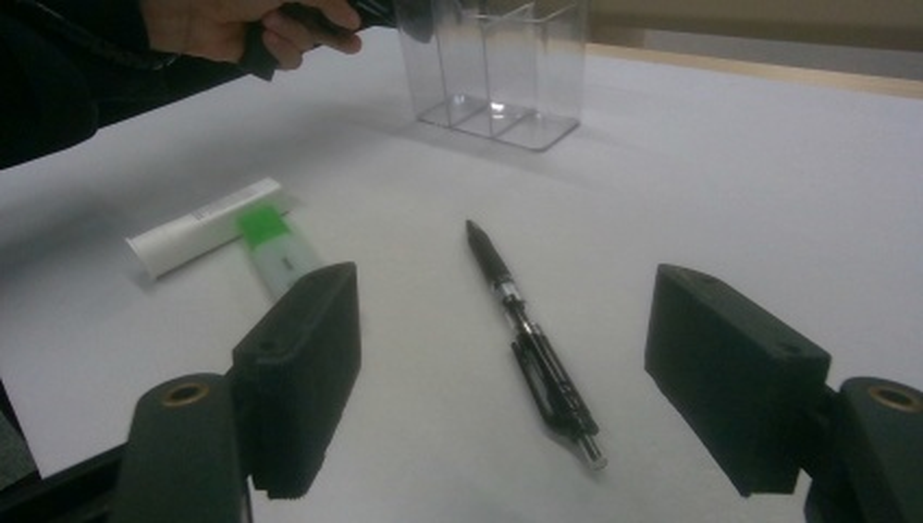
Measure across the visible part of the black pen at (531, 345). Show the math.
True size ≈ 1.4 cm
Endpoints: (515, 354), (545, 338)
Apparent size = √((545 − 515)² + (354 − 338)²) = 34 px
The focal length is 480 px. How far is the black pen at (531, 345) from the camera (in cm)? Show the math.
Distance from the camera = focal length × true size ÷ apparent size = 480 × 1.4 ÷ 34 = 19.8 cm
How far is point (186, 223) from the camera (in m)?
0.269
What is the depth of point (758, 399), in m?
0.069
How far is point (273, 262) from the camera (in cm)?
24.2
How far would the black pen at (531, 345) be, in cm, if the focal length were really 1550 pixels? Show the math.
Distance from the camera = focal length × true size ÷ apparent size = 1550 × 1.4 ÷ 34 = 63.8 cm
